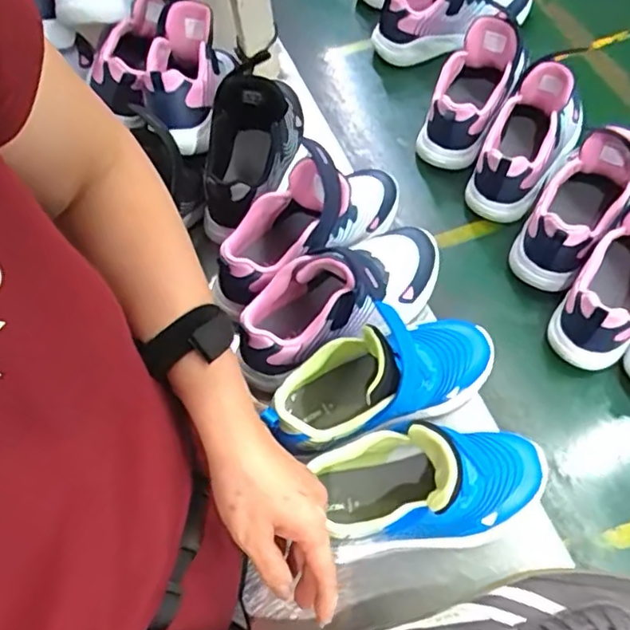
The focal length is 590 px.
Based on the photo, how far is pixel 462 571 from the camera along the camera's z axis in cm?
49.0

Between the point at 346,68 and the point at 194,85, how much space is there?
308mm

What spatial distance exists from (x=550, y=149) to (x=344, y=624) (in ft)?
1.690

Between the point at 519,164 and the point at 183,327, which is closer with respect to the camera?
the point at 183,327

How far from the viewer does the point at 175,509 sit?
1.181 feet

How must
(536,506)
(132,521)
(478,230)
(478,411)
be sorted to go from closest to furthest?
1. (132,521)
2. (536,506)
3. (478,411)
4. (478,230)

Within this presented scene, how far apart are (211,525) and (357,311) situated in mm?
221

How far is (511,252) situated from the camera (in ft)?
2.160

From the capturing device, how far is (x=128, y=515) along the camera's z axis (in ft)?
1.003

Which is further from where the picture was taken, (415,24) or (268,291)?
(415,24)

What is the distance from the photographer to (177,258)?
0.383 metres

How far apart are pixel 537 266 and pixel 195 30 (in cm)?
46.8

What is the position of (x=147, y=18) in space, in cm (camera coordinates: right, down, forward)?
(-20.4, -36.2, 71.9)

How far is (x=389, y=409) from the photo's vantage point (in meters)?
0.481

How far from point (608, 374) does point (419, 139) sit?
35.3 cm

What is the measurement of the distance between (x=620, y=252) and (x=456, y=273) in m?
0.171

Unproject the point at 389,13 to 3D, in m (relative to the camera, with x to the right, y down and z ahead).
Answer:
(0.100, -0.405, 0.791)

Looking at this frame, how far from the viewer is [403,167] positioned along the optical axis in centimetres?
75.1

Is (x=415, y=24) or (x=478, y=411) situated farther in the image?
(x=415, y=24)

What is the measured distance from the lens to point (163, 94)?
24.01 inches

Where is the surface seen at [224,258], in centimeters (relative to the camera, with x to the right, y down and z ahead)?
(-8.3, -5.2, 54.2)

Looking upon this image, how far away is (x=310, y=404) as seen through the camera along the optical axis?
544 mm

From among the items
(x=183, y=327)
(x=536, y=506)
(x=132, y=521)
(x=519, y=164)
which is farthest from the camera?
(x=519, y=164)
